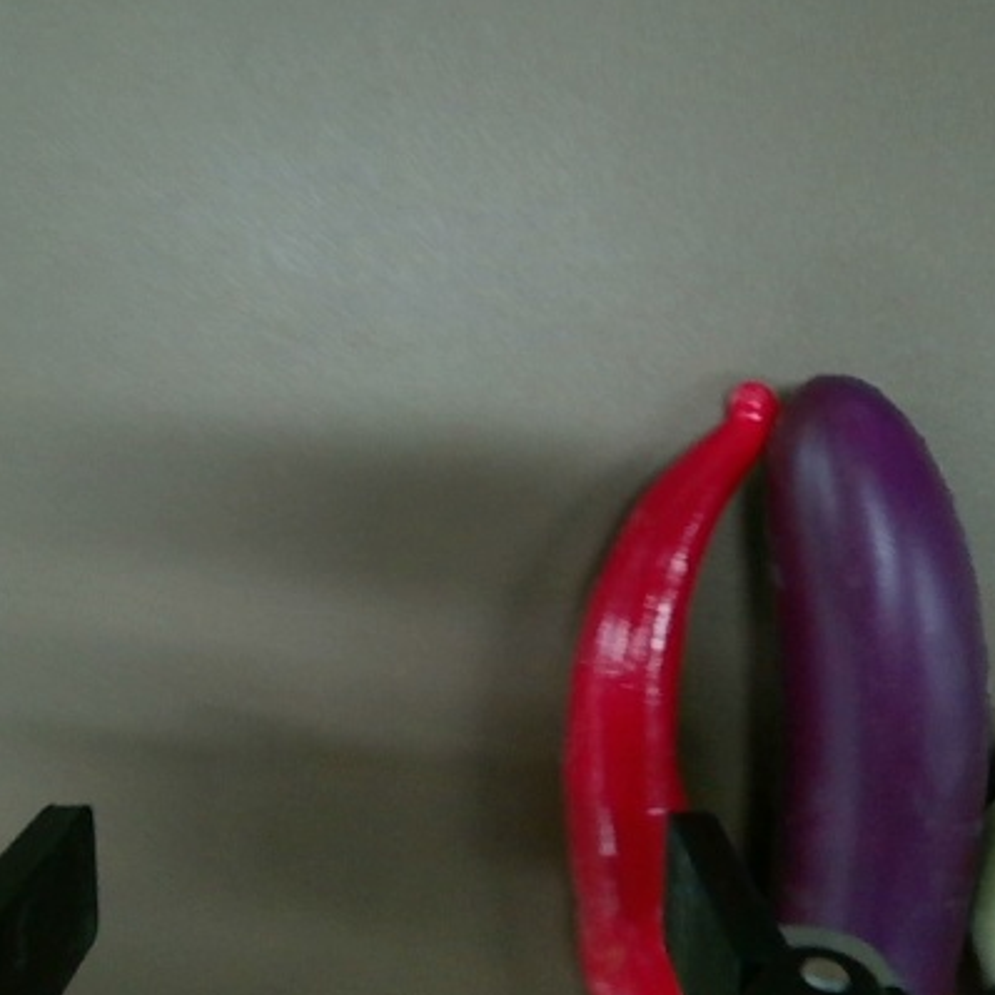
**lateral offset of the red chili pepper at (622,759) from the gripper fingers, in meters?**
Right: 0.047 m

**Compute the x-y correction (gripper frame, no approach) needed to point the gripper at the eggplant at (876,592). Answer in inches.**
Right: 3.7 in, up: 1.4 in

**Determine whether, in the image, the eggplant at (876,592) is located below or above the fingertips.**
Above

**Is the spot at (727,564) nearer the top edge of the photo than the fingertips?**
Yes

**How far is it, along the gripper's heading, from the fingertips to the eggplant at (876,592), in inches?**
1.1 in

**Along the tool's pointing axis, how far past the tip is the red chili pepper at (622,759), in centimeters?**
3.6 cm

